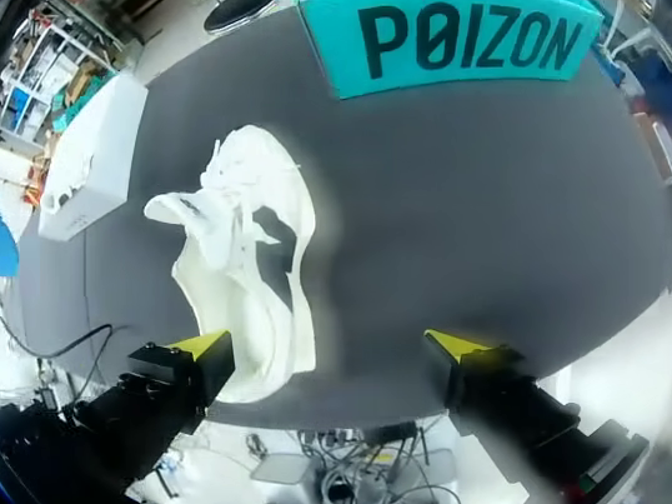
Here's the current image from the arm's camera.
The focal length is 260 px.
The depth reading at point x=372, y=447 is 0.813 m.
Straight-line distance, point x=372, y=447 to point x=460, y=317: 0.893 m.
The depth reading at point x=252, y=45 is 0.353 m.
